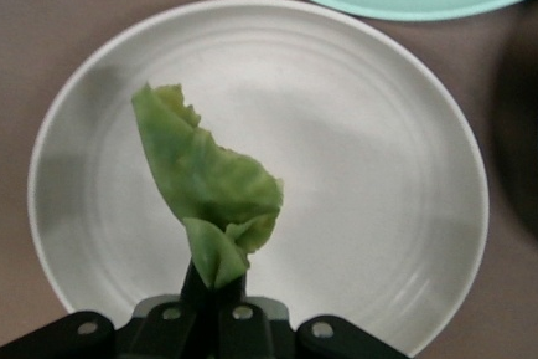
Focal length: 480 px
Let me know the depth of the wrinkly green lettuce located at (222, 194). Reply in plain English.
In camera coordinates, the wrinkly green lettuce located at (222, 194) has a depth of 13.5 centimetres.
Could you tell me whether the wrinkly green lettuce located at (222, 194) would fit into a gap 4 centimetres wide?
yes
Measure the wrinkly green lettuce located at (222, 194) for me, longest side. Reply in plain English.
At its longest, the wrinkly green lettuce located at (222, 194) measures roughly 5.6 centimetres.
